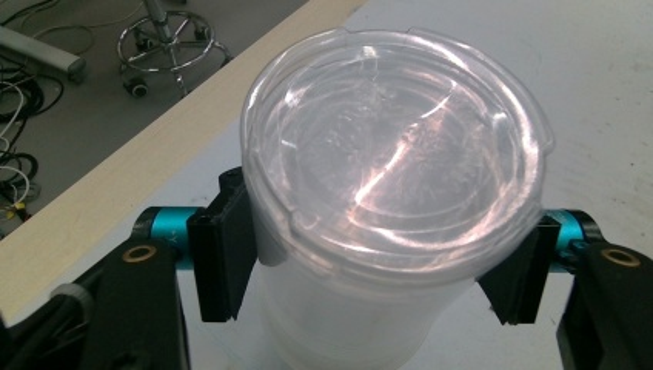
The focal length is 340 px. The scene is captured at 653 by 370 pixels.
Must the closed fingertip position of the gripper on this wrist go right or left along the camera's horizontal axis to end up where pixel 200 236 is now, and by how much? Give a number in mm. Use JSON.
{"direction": "left", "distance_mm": 38}

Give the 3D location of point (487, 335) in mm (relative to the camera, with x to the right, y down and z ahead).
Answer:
(101, 95, 209)

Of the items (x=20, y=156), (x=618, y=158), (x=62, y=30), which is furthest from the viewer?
(x=62, y=30)

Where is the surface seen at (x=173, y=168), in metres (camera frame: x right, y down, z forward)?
(-0.132, -0.014, 0.287)

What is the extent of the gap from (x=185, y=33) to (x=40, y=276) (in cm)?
125.6

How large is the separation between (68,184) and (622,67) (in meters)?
1.243

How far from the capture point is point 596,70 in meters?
0.348

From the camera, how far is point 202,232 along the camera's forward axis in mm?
75

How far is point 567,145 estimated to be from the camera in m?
0.293

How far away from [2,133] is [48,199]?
1.063 ft

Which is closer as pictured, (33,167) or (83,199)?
(83,199)

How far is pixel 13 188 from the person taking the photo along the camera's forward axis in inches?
37.32

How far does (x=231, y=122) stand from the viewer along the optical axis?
12.46 inches

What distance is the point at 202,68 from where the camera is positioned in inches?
47.53

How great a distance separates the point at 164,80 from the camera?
119.3 centimetres

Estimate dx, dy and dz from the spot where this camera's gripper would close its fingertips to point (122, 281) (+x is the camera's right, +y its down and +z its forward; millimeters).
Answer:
(-47, 10, -53)

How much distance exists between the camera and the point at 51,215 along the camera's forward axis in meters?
0.261

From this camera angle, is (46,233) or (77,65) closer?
(46,233)

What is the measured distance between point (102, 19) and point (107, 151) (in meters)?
0.710

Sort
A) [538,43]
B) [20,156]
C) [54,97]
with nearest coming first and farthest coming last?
[538,43], [20,156], [54,97]

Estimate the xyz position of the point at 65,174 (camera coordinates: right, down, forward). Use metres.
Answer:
(-0.777, -0.030, 0.985)

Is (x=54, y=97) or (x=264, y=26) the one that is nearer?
(x=54, y=97)

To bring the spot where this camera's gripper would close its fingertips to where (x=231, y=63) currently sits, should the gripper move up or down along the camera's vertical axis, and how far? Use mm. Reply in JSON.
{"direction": "up", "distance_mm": 137}

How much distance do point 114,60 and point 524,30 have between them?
1.364m

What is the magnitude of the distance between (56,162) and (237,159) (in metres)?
1.053

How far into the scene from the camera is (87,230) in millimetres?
255

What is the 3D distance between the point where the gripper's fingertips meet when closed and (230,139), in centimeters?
19.4
